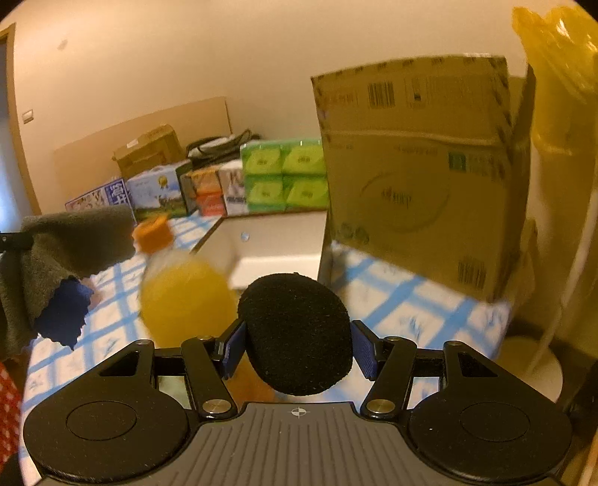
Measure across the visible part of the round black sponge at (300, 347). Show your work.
Real size: about 5.7 cm
Endpoints: (283, 273), (312, 395)
Apparent size = sqrt((312 - 283)^2 + (395 - 273)^2) = 125 px
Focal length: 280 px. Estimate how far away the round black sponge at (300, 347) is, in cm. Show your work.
Distance = focal length * real size / apparent size = 280 * 5.7 / 125 = 12.8 cm
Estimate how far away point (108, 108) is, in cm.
136.5
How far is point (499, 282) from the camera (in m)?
0.398
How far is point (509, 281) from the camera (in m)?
0.439
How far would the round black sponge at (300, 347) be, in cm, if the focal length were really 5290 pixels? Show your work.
Distance = focal length * real size / apparent size = 5290 * 5.7 / 125 = 241.2 cm
